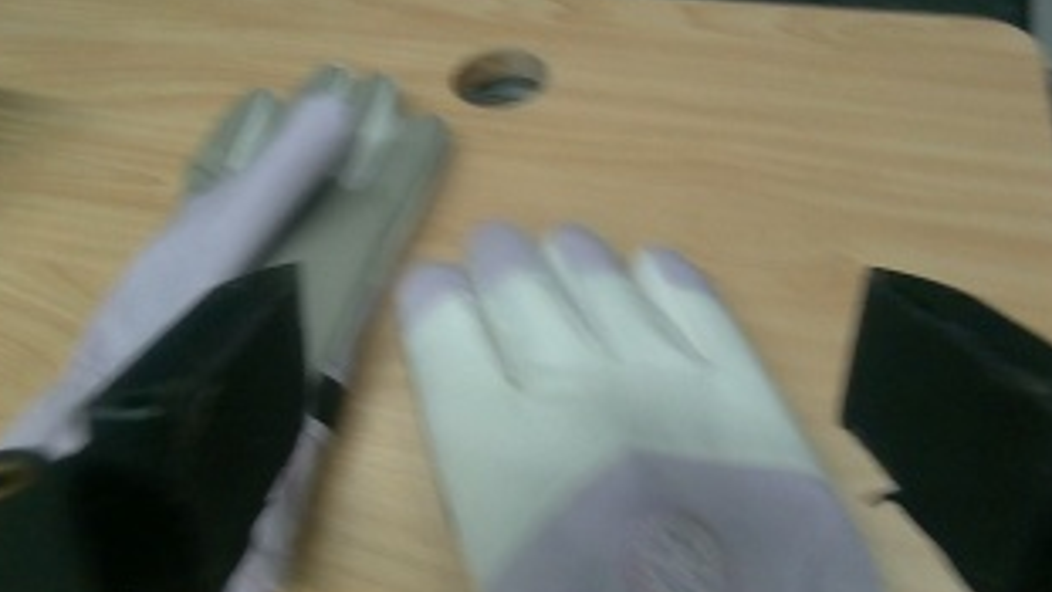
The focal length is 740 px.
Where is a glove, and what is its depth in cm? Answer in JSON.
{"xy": [671, 566], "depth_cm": 18.4}
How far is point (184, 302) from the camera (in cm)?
26.8
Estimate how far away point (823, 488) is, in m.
0.201
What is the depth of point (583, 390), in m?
0.216
